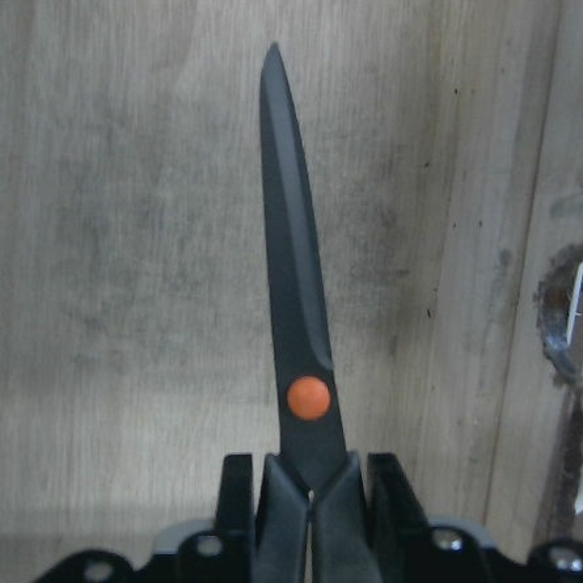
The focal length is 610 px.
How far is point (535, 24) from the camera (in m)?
0.193
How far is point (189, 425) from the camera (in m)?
0.228
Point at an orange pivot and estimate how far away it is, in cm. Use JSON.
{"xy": [309, 398], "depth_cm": 14.2}
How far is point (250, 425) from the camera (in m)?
0.233
